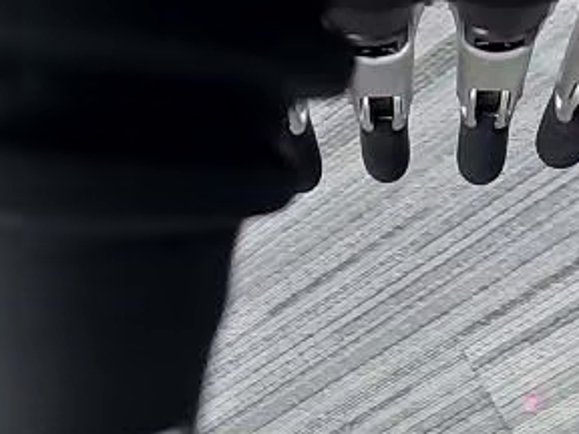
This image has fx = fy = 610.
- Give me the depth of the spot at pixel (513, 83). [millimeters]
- around 152mm
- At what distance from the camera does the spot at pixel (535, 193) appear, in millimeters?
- around 579mm
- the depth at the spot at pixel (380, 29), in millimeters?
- around 121mm
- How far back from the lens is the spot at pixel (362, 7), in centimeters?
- around 7cm
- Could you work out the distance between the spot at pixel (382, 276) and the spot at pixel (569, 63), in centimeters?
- around 50cm
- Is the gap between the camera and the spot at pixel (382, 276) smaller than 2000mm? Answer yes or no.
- yes
